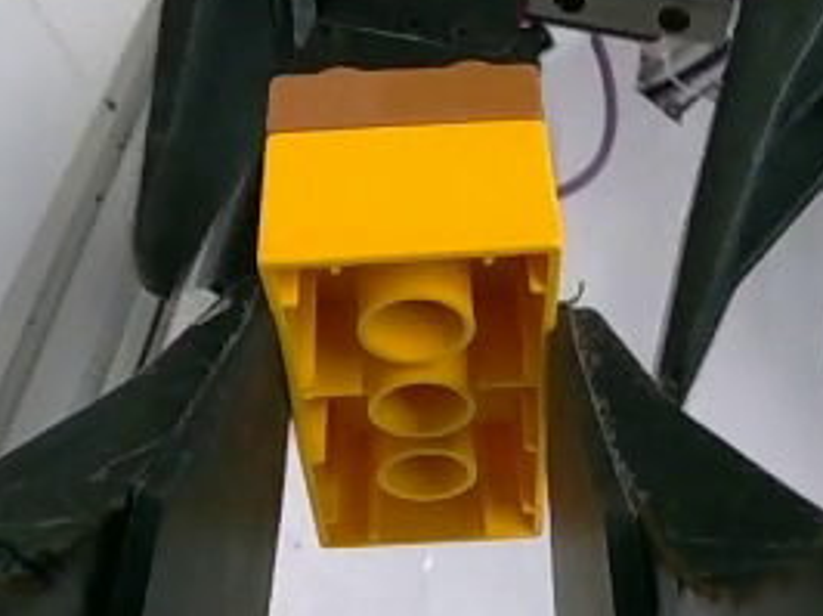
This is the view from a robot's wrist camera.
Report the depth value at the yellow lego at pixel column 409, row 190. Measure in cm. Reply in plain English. Measured from the camera, the yellow lego at pixel column 409, row 190 is 13.1 centimetres away.
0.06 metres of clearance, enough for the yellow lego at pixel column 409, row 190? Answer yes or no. yes
